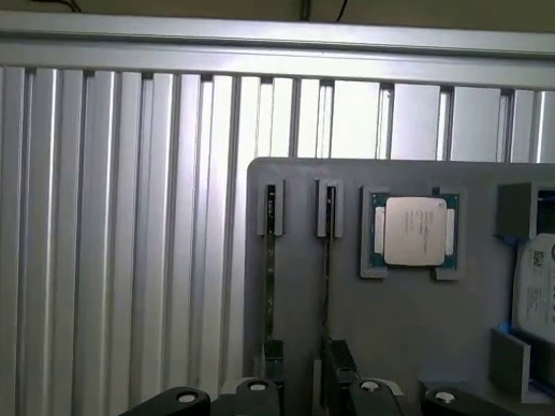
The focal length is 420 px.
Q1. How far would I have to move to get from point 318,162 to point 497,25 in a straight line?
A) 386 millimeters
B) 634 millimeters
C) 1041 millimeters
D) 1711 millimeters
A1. C

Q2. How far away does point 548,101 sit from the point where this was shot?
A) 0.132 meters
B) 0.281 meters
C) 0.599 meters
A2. B

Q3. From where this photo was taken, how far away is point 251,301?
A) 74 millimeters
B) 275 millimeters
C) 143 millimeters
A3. B

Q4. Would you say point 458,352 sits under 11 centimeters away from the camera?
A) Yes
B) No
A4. B

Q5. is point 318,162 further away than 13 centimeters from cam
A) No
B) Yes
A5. B

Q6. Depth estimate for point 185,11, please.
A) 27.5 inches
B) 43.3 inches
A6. B

